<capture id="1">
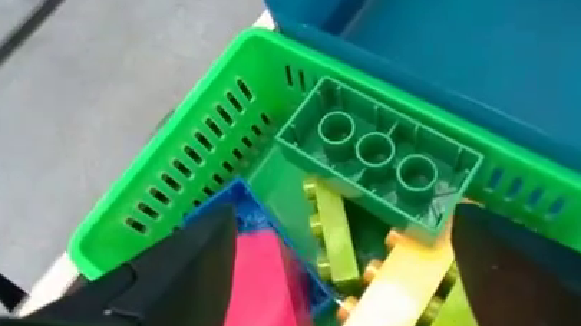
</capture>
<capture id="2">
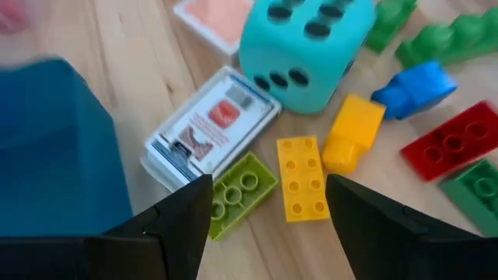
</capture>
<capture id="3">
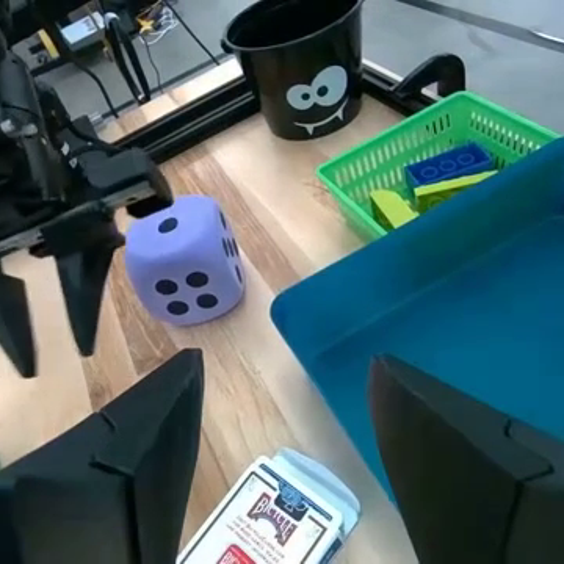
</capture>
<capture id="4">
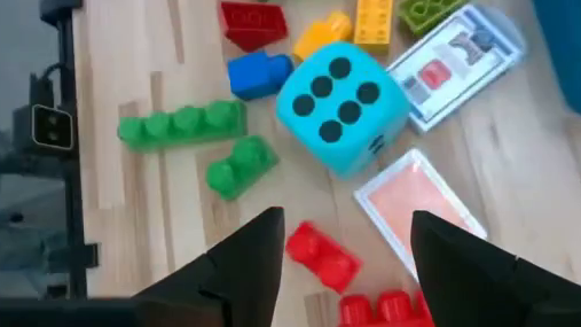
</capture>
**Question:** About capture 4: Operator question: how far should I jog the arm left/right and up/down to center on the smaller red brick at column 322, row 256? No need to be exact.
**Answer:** Left by 0 centimetres and down by 13 centimetres.

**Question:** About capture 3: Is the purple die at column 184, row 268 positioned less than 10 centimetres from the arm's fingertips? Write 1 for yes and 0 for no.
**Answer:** 0

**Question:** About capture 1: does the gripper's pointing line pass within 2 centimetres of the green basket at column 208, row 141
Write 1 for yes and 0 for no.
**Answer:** 0

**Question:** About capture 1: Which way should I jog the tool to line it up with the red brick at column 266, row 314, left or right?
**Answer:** Left.

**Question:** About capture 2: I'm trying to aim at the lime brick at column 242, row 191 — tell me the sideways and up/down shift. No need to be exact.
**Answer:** Left by 2 centimetres and down by 4 centimetres.

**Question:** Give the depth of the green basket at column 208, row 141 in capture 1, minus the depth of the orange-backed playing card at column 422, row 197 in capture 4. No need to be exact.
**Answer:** -11 centimetres.

